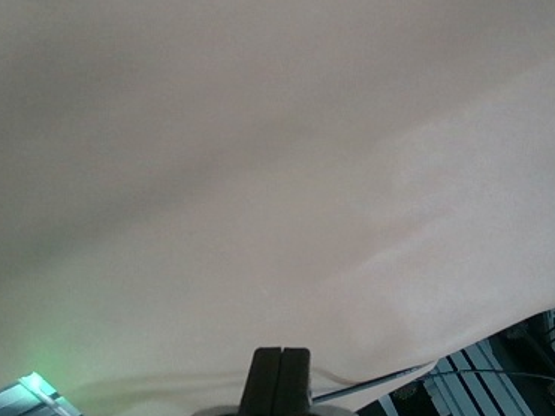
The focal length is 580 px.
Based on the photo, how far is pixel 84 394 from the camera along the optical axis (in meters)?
0.53

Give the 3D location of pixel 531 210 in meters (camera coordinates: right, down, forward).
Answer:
(0.243, 0.002, 0.539)

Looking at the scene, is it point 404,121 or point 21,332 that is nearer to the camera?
point 404,121

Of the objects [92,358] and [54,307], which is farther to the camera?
[92,358]

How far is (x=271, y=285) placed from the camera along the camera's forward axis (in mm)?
510

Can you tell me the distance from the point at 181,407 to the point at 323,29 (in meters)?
0.39

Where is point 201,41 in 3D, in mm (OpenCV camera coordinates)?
(-49, -107, 369)

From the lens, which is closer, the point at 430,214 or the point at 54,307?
the point at 54,307

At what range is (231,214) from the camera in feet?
1.49

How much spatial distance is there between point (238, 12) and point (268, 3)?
20 millimetres

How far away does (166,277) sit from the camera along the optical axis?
476 millimetres

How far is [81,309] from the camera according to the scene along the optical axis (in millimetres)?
473

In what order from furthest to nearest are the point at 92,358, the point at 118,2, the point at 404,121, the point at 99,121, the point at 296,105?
the point at 92,358 > the point at 404,121 > the point at 296,105 > the point at 99,121 > the point at 118,2

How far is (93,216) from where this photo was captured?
42.7 centimetres

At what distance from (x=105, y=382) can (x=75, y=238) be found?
16.0 centimetres

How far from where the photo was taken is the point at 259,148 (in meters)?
0.43

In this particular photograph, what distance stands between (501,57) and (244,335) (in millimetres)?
327

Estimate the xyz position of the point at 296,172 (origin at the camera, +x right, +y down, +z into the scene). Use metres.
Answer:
(0.015, -0.028, 0.447)

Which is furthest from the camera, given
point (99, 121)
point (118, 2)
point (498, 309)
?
point (498, 309)

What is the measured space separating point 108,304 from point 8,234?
0.325 ft

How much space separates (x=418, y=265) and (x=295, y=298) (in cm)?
12.0

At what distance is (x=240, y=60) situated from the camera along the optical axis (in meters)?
0.38

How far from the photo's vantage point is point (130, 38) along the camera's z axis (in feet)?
1.17
